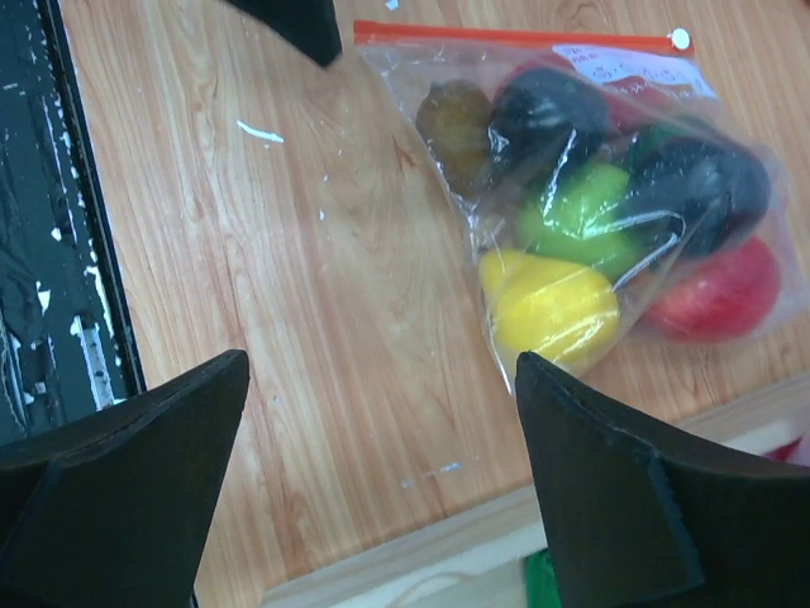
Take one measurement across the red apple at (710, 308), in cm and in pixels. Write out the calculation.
Real size ~ 7.5 cm
Edge pixels: (674, 339), (775, 257)
Size in the image = sqrt((775 - 674)**2 + (339 - 257)**2) = 130 px
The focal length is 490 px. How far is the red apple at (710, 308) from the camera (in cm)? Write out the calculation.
Distance = focal length * real size / size in the image = 490 * 7.5 / 130 = 28.3 cm
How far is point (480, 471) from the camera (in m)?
0.333
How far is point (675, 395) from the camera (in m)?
0.350
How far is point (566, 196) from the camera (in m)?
0.247
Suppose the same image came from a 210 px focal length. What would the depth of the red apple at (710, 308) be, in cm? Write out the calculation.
Distance = focal length * real size / size in the image = 210 * 7.5 / 130 = 12.1 cm
